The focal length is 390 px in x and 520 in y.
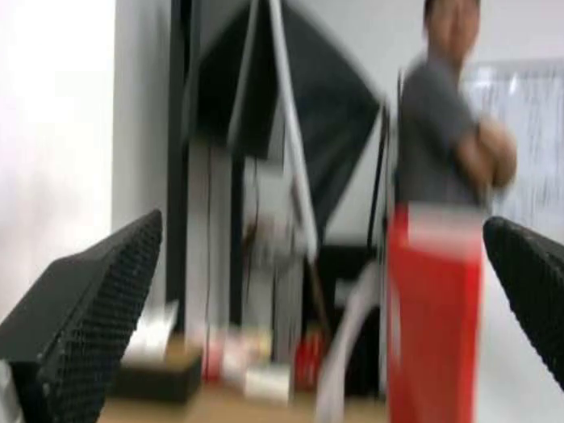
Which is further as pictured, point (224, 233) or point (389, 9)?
point (389, 9)

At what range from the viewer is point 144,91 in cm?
92.6

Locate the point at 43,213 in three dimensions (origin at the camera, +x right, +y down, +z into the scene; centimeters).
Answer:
(-52.0, 0.3, 86.2)

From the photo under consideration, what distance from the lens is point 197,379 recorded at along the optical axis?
0.79 meters

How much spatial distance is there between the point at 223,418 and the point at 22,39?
751mm

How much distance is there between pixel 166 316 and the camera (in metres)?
0.96

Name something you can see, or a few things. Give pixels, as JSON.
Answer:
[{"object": "red panel", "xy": [432, 336]}]

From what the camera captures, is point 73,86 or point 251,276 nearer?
point 73,86

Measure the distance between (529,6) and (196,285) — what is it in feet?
7.83

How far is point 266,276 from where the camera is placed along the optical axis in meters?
1.84

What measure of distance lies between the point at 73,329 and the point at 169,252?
901 mm

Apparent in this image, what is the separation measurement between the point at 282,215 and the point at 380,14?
117.8 centimetres

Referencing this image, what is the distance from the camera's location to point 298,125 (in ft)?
4.21

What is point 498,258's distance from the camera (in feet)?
0.37

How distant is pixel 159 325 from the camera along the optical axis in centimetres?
98.9

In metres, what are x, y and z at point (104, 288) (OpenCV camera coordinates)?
(-0.038, 0.012, 0.084)

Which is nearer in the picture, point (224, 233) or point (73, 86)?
point (73, 86)

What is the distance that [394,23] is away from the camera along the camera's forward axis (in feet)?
8.29
